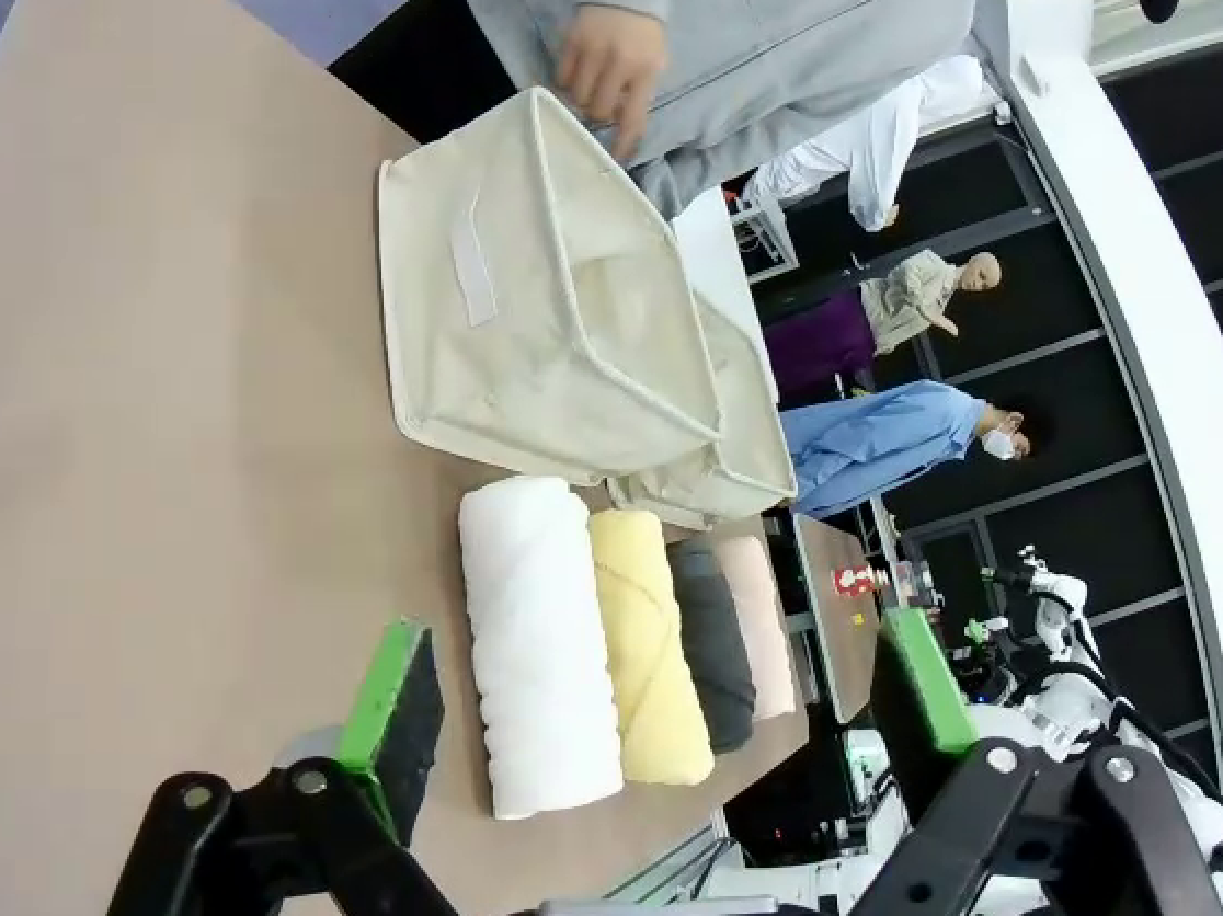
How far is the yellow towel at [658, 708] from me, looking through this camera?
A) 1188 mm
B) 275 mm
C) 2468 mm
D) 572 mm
D
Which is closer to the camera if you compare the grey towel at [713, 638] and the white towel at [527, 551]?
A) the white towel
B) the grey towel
A
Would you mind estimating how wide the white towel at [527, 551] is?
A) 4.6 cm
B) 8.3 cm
B
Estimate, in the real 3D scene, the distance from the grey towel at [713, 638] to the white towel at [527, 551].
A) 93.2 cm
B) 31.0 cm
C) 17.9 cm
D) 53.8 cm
B
